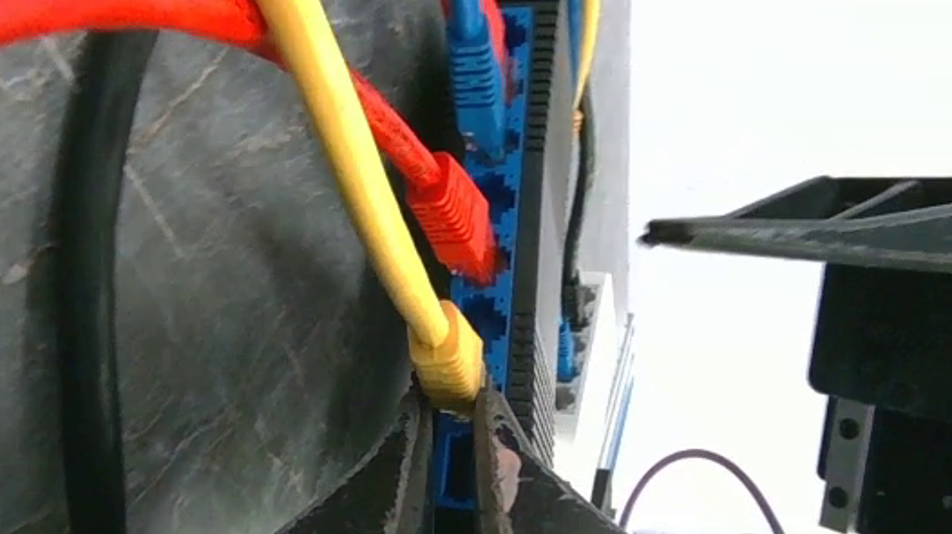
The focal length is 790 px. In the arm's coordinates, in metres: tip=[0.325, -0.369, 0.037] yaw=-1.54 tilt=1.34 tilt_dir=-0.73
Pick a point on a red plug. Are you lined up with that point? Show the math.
Red plug: at (447, 203)
Where the gripper would land if lowered straight down: (319, 398)
Offset right in the picture ≈ -0.009 m (as if seen from straight overhead; perspective puts the point's pixel right of the landing spot)
Offset up in the picture ≈ 0.037 m
Picture right, in the arm's axes = (cos(yaw), sin(yaw)) = (cos(-1.54), sin(-1.54)) = (0.031, -1.000)
Picture up, in the arm's axes = (-sin(yaw), cos(yaw)) = (1.000, 0.031)
Move = offset right × picture right + offset up × picture up = -0.009 × (0.031, -1.000) + 0.037 × (1.000, 0.031) = (0.037, 0.010) m
Target = tip + move = (0.325, -0.369) + (0.037, 0.010) = (0.362, -0.359) m
Distance to move = √(0.037² + 0.010²) = 0.038 m
Lined up (within 0.02 m)? 0.038 ≥ 0.02, so no
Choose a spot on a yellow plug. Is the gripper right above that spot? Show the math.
Yellow plug: at (447, 362)
Where the gripper would land if lowered straight down: (319, 398)
Offset right in the picture ≈ -0.020 m (as if seen from straight overhead; perspective puts the point's pixel right of the landing spot)
Offset up in the picture ≈ 0.012 m
Picture right, in the arm's axes = (cos(yaw), sin(yaw)) = (cos(-1.54), sin(-1.54)) = (0.031, -1.000)
Picture up, in the arm's axes = (-sin(yaw), cos(yaw)) = (1.000, 0.031)
Move = offset right × picture right + offset up × picture up = -0.020 × (0.031, -1.000) + 0.012 × (1.000, 0.031) = (0.011, 0.020) m
Target = tip + move = (0.325, -0.369) + (0.011, 0.020) = (0.336, -0.349) m
Distance to move = √(0.011² + 0.020²) = 0.023 m
Lined up (within 0.02 m)? 0.023 ≥ 0.02, so no
